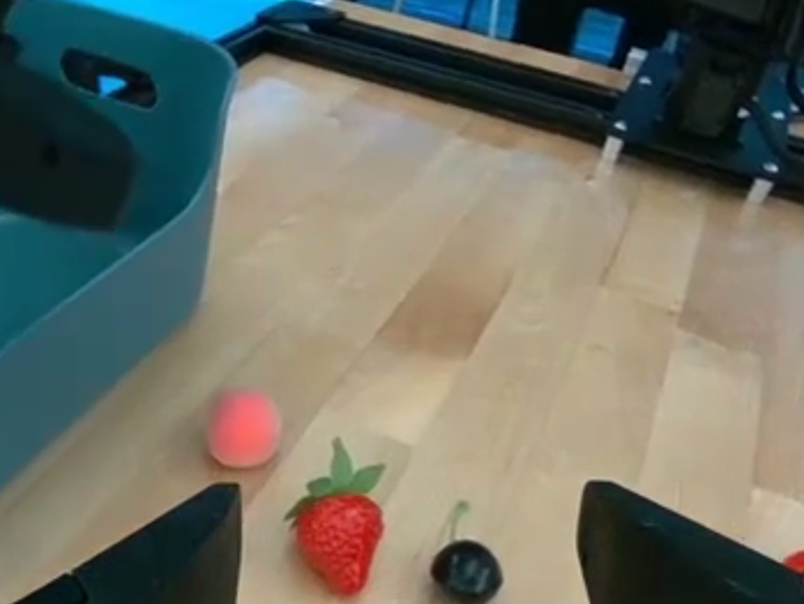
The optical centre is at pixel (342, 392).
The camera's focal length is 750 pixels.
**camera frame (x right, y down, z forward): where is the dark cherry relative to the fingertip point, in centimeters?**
(3.4, 4.5, 15.4)

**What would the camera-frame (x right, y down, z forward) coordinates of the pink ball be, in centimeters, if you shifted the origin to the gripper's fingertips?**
(-5.0, -0.3, 19.3)

